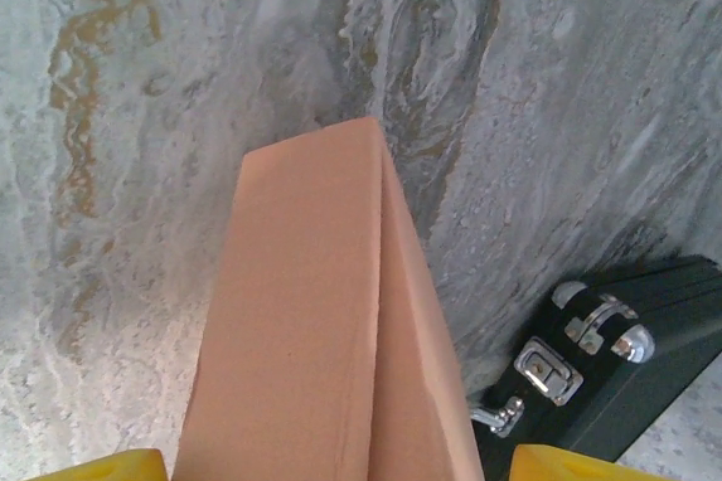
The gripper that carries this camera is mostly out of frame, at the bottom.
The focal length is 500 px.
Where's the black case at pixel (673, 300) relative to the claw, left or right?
Right for the black case at pixel (673, 300).

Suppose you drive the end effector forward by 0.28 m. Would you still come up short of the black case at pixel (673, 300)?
No.

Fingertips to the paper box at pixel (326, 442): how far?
roughly 0.6 in

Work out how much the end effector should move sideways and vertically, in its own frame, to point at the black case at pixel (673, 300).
Move the gripper 8.7 in to the right and 2.8 in down.

